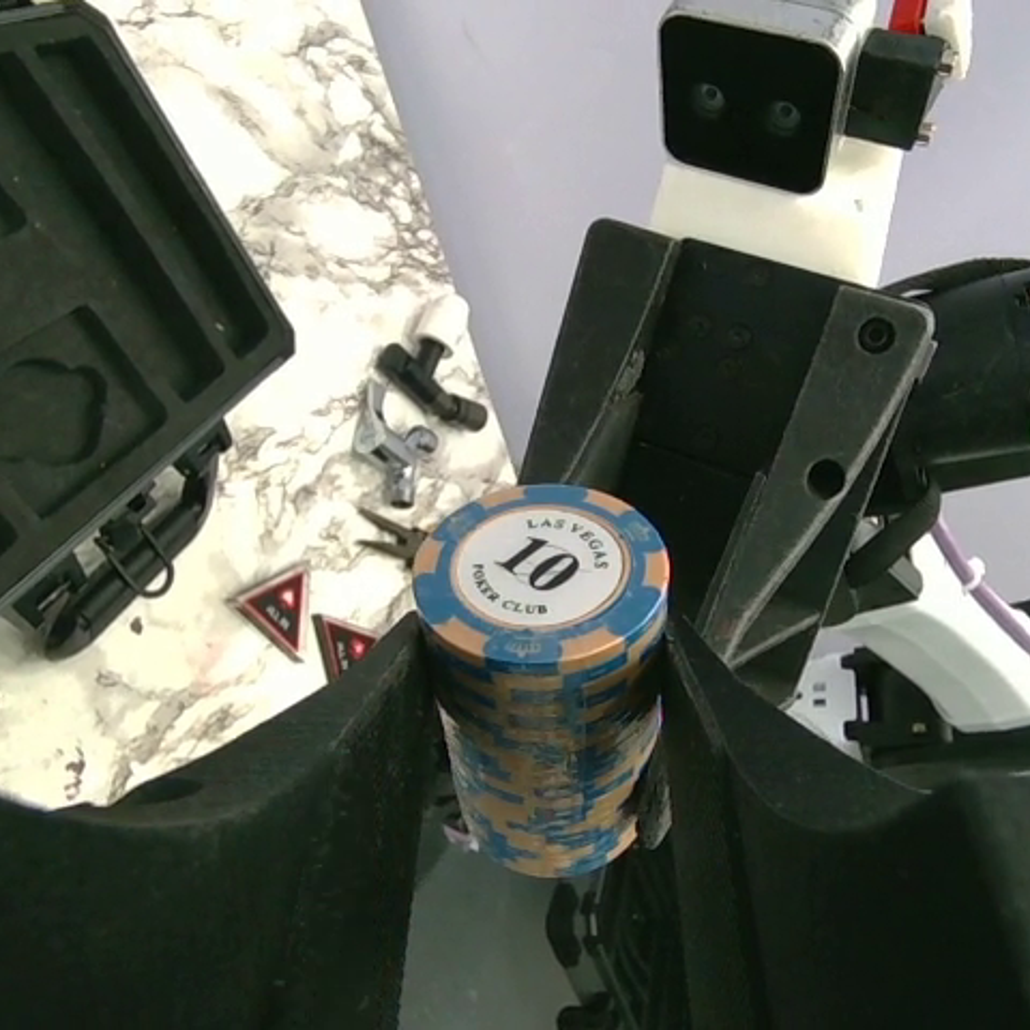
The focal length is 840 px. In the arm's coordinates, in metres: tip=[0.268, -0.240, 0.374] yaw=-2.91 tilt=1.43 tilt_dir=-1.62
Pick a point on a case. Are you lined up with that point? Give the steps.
Case: pixel (86, 316)
Going straight down, the gripper lands: left of the image
Error right in the image ≈ 0.068 m
Error up in the image ≈ 0.212 m
Image right, in the arm's axes = (cos(yaw), sin(yaw)) = (cos(-2.91), sin(-2.91)) = (-0.973, -0.230)
Image up, in the arm's axes = (-sin(yaw), cos(yaw)) = (0.230, -0.973)
Move = error right × image right + error up × image up = 0.068 × (-0.973, -0.230) + 0.212 × (0.230, -0.973) = (-0.017, -0.222) m
New position = tip + move = (0.268, -0.240) + (-0.017, -0.222) = (0.251, -0.462) m
Distance to move = √((-0.017)² + (-0.222)²) = 0.223 m
Lined up (within 0.02 m)? 0.223 ≥ 0.02, so no
